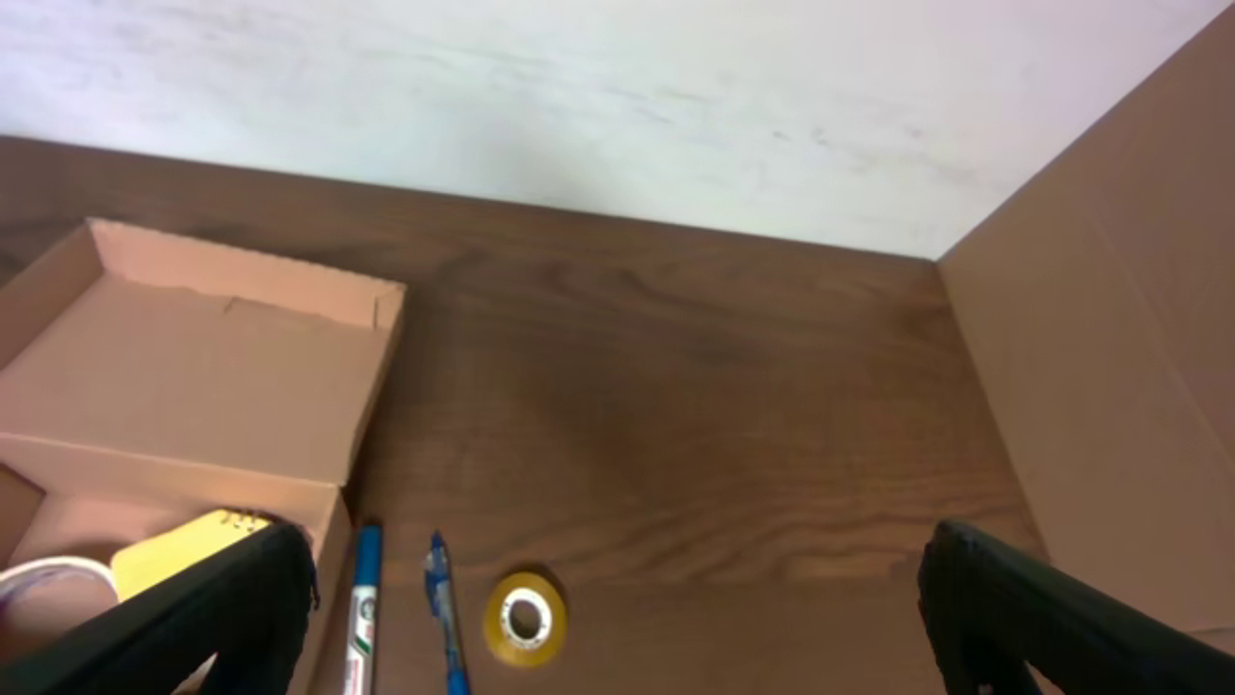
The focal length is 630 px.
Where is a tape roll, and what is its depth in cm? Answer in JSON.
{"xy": [525, 639], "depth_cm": 41.1}
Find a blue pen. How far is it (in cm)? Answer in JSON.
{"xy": [439, 560], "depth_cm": 42.9}
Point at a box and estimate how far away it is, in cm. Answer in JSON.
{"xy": [195, 350], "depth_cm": 38.3}
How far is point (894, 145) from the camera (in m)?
0.580
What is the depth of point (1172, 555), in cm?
48.0
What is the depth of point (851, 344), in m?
0.634
